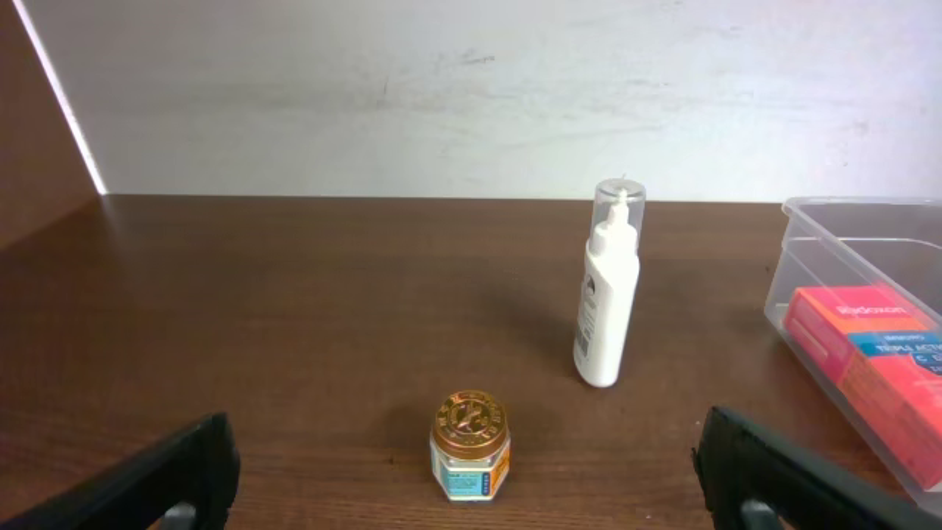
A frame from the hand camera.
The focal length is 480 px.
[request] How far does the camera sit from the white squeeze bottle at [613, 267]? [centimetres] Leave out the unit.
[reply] 29.6
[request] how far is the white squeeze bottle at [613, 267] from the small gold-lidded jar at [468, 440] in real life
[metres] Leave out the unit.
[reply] 0.135
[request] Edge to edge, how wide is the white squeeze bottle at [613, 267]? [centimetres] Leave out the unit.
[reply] 3.2
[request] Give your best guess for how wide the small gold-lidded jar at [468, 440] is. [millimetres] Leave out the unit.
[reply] 42
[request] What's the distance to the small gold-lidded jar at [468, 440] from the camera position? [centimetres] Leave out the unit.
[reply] 24.8
